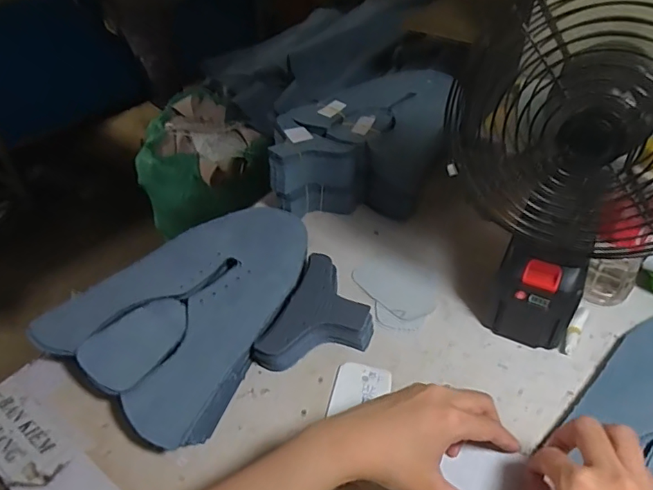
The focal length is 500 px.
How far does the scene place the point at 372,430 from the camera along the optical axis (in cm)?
33.7

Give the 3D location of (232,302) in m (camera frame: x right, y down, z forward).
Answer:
(-0.098, 0.060, 0.519)

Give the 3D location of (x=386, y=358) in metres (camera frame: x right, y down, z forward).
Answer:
(0.060, 0.113, 0.497)

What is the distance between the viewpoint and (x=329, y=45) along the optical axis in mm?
1290

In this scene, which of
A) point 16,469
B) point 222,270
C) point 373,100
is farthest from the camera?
point 373,100

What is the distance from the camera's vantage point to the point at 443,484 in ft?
1.12

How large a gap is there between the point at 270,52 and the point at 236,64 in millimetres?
116

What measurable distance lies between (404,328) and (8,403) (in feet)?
1.28

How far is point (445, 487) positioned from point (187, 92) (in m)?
1.23

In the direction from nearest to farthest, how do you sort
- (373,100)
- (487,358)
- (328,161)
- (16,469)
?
(16,469) < (487,358) < (328,161) < (373,100)

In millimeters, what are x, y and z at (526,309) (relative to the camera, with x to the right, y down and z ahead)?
(191, 62, 473)

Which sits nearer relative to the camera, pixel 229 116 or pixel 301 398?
pixel 301 398

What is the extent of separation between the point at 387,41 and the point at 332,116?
2.370 ft

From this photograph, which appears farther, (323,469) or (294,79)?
(294,79)

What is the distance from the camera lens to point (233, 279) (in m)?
0.54

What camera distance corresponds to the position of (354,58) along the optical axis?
1.26 m

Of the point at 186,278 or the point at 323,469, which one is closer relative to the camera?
the point at 323,469

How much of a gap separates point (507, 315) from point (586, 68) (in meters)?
0.24

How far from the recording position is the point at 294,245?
23.18 inches

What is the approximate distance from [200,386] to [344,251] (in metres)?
0.25

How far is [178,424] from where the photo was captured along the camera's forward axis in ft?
1.39

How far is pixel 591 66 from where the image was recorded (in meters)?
0.34

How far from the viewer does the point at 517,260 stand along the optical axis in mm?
466
